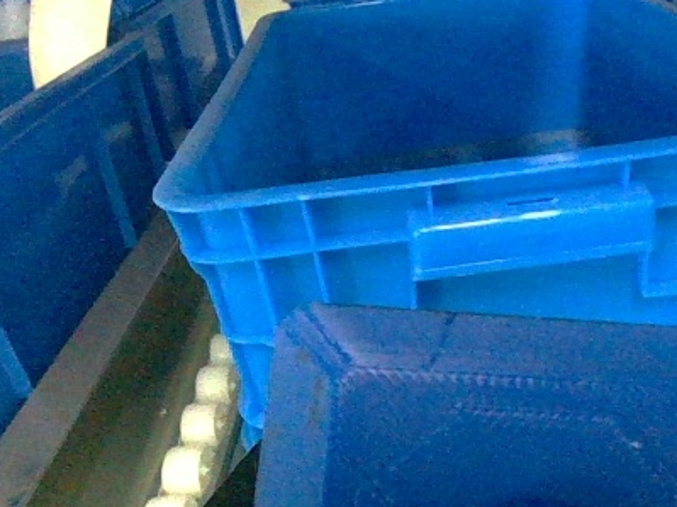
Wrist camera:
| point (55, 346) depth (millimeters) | 491 |
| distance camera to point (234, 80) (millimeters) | 473 |
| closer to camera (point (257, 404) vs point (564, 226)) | point (564, 226) |
